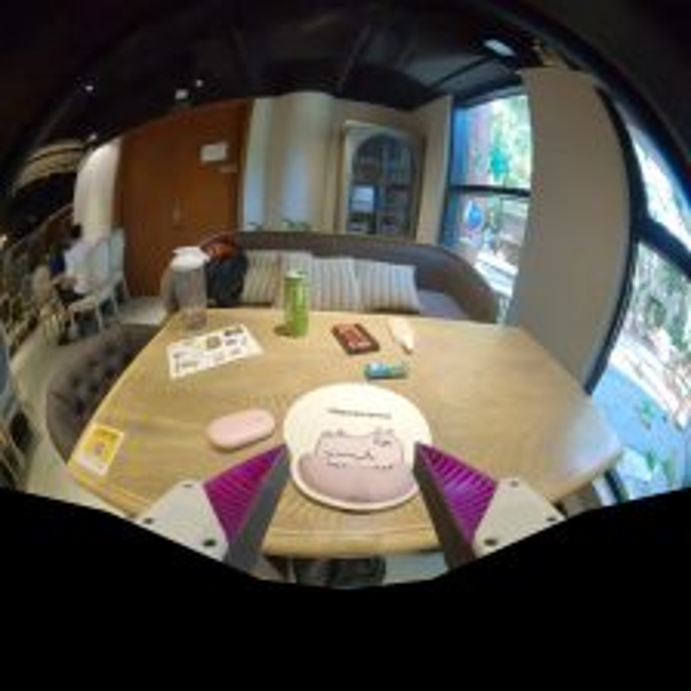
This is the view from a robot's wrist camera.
**In this picture, how far from the camera is the wooden table @ column 464, row 387 (cm)?**
52.5

**does the green bottle sit closer to the lens than the spot at column 158, row 328 does
True or false?**
True.

**So how far away from us is the spot at column 322, row 223 in this picture (cm)?**
291.6

**Point to a sofa, then give the depth in cm.**
column 371, row 248, 163.3 cm

**Find the real distance, not the image one, between the spot at column 417, row 128 and the spot at column 131, row 313. (Unit: cm)**
405.4

